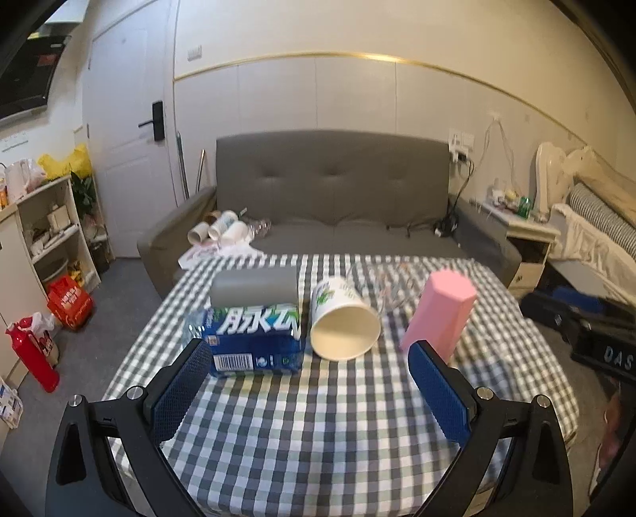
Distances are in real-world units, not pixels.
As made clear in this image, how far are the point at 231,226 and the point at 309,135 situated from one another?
0.56 m

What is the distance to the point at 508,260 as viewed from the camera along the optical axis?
2.095 ft

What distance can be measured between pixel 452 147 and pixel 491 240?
59.0 centimetres

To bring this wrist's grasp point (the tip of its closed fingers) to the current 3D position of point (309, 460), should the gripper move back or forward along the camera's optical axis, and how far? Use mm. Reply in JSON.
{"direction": "forward", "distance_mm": 29}

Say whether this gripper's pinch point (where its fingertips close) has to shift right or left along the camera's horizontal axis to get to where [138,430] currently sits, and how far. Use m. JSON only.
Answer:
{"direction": "left", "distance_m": 0.047}

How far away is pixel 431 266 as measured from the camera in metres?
0.40

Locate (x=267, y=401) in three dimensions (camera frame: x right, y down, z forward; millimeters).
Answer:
(-40, 124, 211)

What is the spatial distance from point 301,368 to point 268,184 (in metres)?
1.03

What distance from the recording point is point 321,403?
0.21 m

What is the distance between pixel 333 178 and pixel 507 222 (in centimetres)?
87.0

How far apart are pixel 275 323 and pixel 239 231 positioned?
0.85 m

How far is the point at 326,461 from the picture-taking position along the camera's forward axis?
15.8 centimetres

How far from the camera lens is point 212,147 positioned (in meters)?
1.14

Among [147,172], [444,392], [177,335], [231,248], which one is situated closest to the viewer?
[444,392]

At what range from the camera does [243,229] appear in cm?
101.2

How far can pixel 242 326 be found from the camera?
20.9 cm

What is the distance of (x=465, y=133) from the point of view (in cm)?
96.9

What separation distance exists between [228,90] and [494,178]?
5.170ft

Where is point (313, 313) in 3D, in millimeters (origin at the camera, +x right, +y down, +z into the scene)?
(5, 43, 254)

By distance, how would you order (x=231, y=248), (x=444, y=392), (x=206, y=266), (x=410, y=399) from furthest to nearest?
1. (x=231, y=248)
2. (x=206, y=266)
3. (x=410, y=399)
4. (x=444, y=392)

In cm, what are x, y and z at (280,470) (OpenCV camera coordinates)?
(-2.3, 16.2, 15.1)

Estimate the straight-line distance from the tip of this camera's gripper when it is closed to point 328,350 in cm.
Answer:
13.7

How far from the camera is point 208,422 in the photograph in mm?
185

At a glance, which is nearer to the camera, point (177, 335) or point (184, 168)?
point (177, 335)

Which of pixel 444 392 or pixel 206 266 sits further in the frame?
pixel 206 266

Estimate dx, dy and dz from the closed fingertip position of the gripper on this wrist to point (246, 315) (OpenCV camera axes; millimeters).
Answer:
(-58, 6, 90)

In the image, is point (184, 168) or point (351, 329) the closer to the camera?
point (351, 329)
